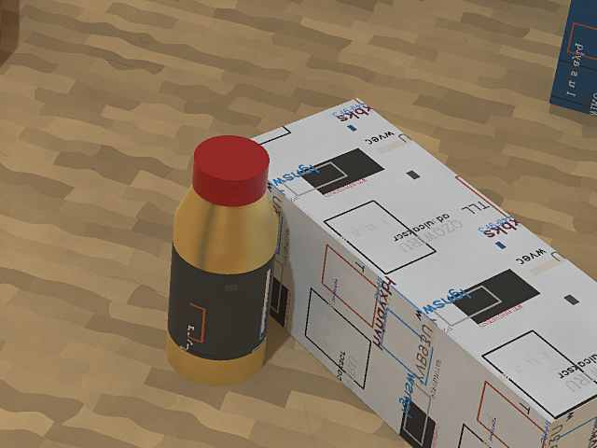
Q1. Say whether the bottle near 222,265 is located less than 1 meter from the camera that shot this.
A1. yes

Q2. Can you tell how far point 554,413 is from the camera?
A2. approximately 0.653 meters

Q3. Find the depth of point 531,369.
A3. approximately 0.671 meters

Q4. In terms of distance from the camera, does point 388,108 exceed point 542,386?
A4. yes

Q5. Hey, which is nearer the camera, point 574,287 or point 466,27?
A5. point 574,287

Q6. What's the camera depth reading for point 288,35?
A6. approximately 0.968 meters

